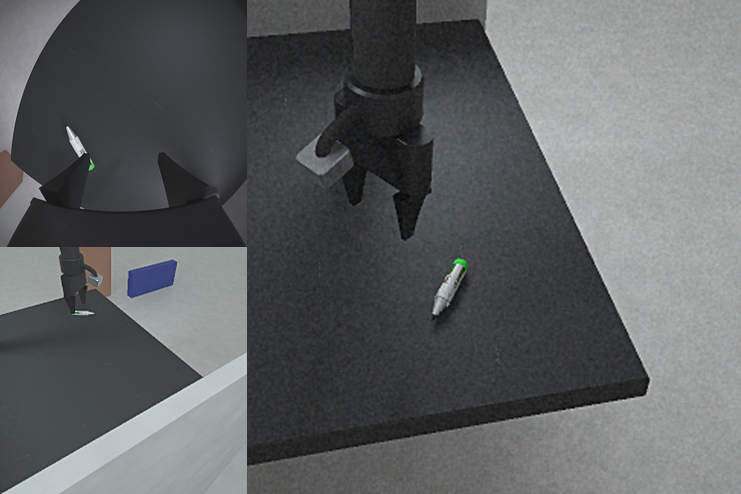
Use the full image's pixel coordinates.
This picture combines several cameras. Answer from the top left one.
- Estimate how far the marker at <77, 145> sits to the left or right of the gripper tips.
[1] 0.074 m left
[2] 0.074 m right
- [1] 0.074 m left
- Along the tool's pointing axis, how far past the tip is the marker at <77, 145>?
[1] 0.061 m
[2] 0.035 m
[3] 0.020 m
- [1] 0.061 m
